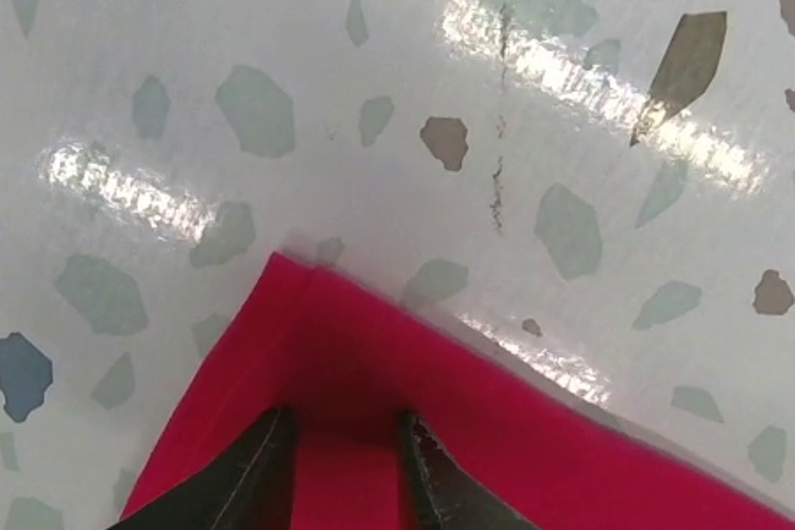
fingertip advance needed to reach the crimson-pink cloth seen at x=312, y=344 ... 0.4 inches.
